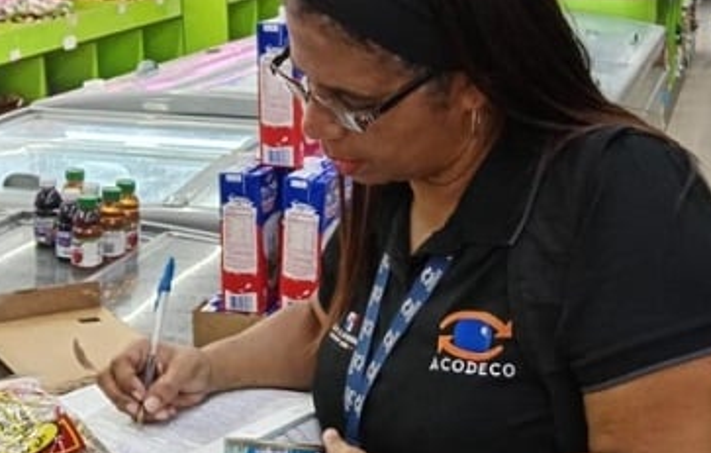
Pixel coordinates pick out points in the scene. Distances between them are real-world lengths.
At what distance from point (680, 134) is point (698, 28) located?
17.5 ft

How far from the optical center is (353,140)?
4.21 ft

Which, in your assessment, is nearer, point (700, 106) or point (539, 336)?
point (539, 336)

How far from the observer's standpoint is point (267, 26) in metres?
2.08

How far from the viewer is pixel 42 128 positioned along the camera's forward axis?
12.5 ft

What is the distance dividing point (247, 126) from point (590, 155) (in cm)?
266

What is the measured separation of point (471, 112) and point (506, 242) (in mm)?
151

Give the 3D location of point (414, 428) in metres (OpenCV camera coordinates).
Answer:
(0.06, 0.22, 1.26)

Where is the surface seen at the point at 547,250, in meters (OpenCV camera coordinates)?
(0.20, 0.02, 1.19)

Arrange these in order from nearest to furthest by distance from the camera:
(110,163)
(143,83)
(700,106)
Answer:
(110,163)
(143,83)
(700,106)

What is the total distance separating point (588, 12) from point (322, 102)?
534 cm

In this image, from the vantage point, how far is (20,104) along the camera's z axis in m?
5.26

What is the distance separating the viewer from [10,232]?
279 cm

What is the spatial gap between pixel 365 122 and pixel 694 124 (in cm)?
704

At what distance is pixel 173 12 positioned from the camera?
6.46m

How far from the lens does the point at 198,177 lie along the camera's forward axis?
315cm

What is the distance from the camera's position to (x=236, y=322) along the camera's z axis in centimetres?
198

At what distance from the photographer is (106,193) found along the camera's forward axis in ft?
8.48

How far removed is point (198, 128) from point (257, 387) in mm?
2264

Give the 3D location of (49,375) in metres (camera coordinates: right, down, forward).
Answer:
(-0.49, 0.24, 1.88)

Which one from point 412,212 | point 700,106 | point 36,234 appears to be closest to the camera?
point 412,212

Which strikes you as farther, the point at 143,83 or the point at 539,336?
the point at 143,83

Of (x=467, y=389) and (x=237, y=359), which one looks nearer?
(x=467, y=389)
